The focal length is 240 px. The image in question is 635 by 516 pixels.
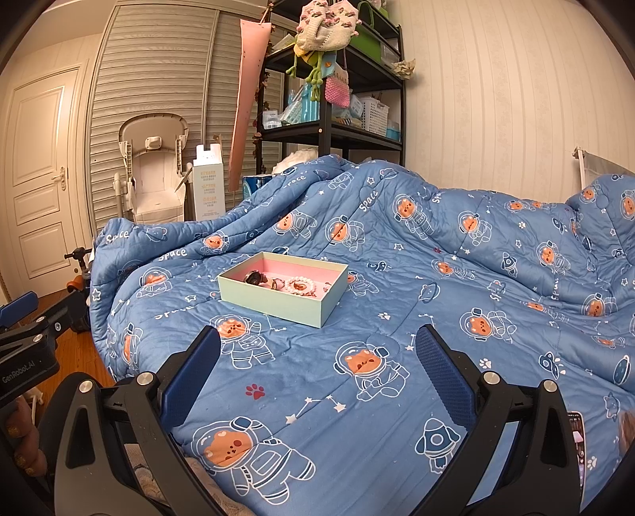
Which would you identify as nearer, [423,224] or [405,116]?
[423,224]

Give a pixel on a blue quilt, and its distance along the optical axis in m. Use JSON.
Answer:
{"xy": [397, 318], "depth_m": 0.383}

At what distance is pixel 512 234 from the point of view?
487 mm

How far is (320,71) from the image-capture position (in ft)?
2.421

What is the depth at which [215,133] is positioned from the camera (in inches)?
60.50

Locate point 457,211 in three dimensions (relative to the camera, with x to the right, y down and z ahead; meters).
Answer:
(0.383, -0.121, 0.583)

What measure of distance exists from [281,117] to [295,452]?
1.273 meters

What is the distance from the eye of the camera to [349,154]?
1689 millimetres

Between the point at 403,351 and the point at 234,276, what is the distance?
1.064ft

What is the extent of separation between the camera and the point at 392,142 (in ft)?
4.206

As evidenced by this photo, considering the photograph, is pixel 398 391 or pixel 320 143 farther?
pixel 320 143

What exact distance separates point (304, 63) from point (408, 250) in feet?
3.159

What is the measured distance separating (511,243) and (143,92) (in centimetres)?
201.8

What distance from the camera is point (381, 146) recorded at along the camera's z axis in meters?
1.279

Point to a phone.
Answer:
(578, 441)

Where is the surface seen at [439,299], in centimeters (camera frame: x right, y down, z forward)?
(22.8, 8.1, 41.3)

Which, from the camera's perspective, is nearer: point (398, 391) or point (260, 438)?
point (260, 438)

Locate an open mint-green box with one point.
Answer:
(284, 292)

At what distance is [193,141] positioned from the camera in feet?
4.678

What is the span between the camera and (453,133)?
1162 mm
